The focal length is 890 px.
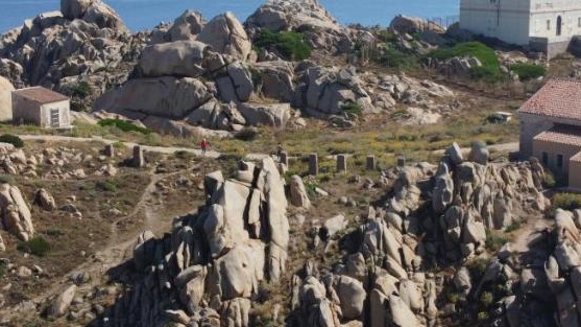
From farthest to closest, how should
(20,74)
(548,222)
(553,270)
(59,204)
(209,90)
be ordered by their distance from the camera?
(20,74), (209,90), (59,204), (548,222), (553,270)

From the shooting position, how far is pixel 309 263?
30229mm

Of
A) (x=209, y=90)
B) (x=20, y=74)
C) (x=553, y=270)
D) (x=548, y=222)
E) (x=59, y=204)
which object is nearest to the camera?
(x=553, y=270)

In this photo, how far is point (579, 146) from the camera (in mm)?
34230

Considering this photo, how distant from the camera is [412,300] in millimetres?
27406

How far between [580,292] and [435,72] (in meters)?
45.0

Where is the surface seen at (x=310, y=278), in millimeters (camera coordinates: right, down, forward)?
(632, 3609, 28285)

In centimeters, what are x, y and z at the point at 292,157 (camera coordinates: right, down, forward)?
(11, -31, 4190)

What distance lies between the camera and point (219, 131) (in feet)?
177

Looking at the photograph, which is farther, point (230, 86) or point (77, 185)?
point (230, 86)

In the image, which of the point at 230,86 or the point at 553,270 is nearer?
the point at 553,270

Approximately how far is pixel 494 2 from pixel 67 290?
55.1 meters

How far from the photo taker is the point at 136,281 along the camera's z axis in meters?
32.0

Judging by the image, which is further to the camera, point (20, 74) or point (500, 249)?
point (20, 74)

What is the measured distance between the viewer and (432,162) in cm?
3848

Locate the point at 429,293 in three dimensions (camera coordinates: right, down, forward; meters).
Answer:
(4.36, 4.05, 28.11)

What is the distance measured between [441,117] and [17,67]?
34.4m

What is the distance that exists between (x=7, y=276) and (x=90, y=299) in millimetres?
3811

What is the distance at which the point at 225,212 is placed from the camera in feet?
100

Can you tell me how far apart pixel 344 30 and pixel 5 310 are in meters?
48.3

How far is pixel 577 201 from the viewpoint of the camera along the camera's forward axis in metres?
31.5

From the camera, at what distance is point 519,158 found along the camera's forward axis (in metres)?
37.1

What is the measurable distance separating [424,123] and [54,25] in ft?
115
